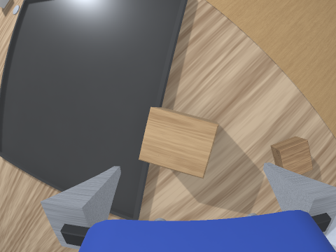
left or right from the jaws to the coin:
Left
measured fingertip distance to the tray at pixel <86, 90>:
18 centimetres
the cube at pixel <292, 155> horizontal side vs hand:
Right
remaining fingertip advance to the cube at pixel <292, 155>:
4 centimetres
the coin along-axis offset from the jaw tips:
20 centimetres
